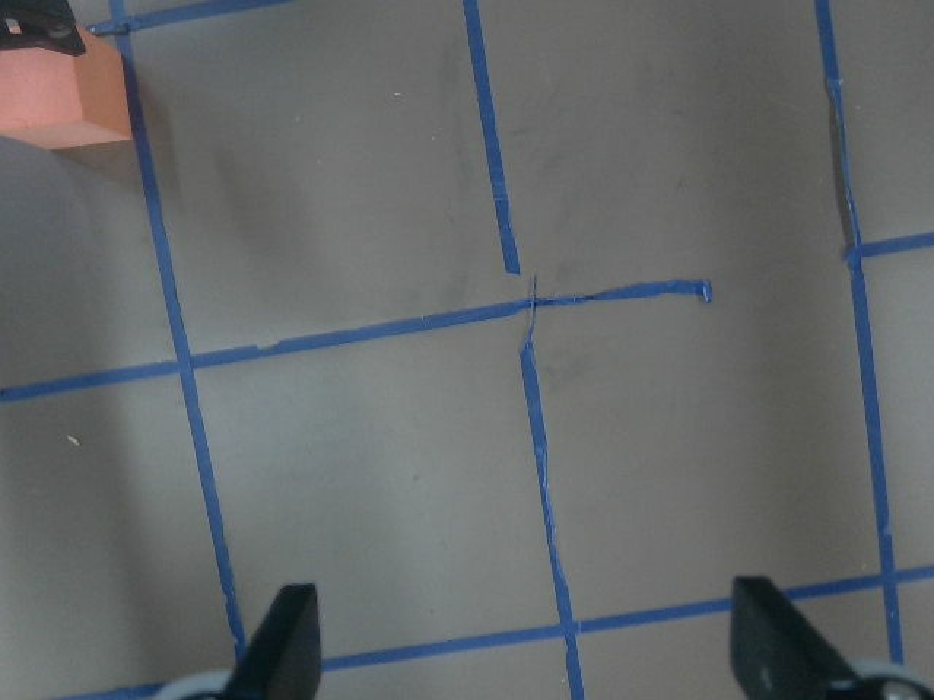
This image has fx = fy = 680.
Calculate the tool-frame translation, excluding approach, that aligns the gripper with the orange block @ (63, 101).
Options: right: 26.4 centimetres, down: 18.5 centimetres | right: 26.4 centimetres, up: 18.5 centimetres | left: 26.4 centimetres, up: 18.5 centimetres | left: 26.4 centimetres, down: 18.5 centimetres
left: 26.4 centimetres, up: 18.5 centimetres
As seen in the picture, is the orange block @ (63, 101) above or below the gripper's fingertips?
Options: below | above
above
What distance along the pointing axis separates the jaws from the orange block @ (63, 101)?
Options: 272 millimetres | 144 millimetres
272 millimetres
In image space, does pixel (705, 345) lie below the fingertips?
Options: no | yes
no
